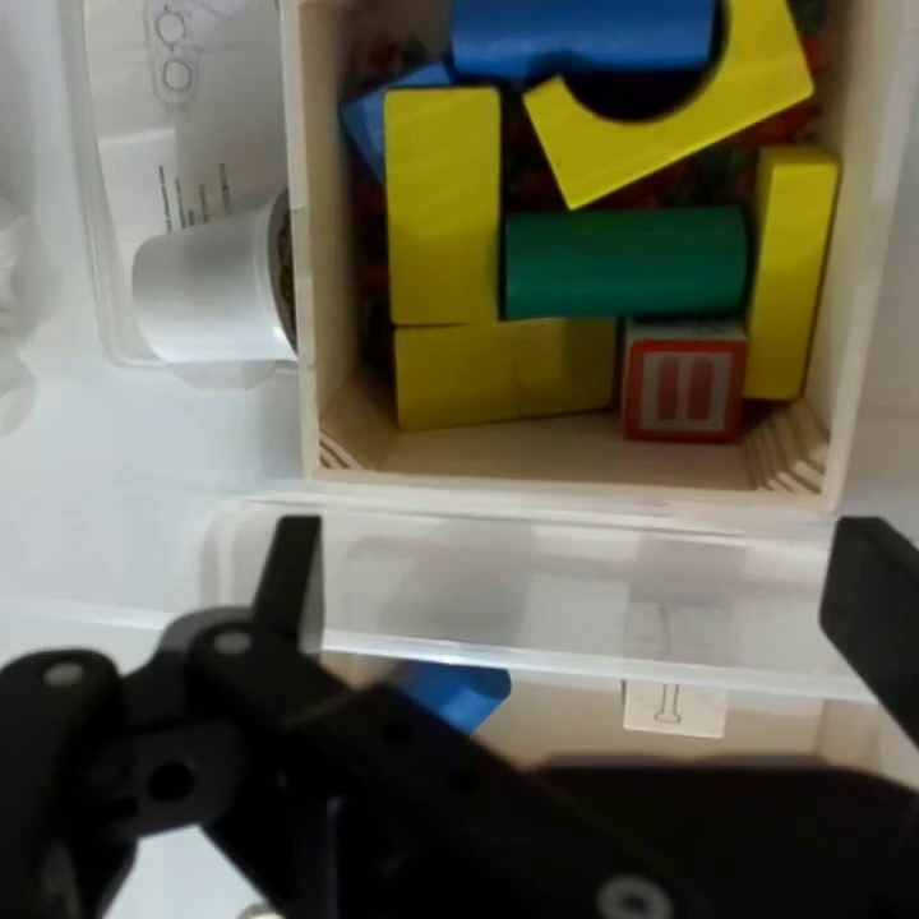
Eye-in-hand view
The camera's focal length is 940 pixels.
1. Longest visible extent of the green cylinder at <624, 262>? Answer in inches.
~2.5 inches
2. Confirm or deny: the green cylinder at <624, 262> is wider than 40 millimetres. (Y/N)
N
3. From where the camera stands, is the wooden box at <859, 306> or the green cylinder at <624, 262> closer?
The wooden box
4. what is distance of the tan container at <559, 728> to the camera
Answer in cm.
~34.4 centimetres
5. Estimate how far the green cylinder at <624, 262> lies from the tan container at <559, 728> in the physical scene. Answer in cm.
~18.1 centimetres
